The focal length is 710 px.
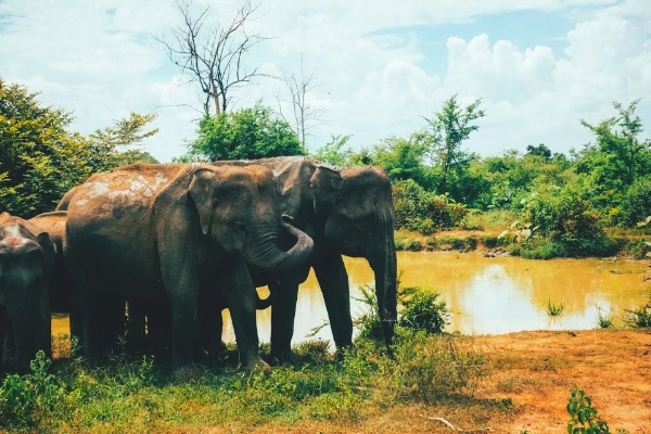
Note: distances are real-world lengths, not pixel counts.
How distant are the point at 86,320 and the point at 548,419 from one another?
585cm

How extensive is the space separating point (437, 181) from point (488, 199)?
267 cm

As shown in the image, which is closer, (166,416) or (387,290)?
(166,416)

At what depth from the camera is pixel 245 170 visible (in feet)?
28.2

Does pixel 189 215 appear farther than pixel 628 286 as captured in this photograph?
No

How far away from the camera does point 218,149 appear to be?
88.4 feet

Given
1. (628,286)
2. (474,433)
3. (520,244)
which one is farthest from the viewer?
(520,244)

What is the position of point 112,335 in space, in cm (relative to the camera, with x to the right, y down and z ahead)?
(-298, 166, 995)

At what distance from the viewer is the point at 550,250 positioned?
2330 centimetres

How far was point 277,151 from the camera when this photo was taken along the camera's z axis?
26359 mm

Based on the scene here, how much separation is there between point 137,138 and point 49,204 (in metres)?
5.35

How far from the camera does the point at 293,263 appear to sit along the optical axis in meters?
8.28

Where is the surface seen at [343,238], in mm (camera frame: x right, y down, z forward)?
(234, 277, 9312)

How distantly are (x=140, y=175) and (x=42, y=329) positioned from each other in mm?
2310

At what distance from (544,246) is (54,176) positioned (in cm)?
1550

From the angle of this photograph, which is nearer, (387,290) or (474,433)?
(474,433)

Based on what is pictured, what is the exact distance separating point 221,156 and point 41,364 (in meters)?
21.0

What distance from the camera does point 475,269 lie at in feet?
70.8

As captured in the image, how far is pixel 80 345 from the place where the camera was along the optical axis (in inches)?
372

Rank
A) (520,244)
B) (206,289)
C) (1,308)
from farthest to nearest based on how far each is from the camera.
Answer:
(520,244)
(206,289)
(1,308)

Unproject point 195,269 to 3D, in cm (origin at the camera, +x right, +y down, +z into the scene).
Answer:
(-156, 63, 855)

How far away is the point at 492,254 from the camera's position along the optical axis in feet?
80.9

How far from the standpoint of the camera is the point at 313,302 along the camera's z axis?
16359mm
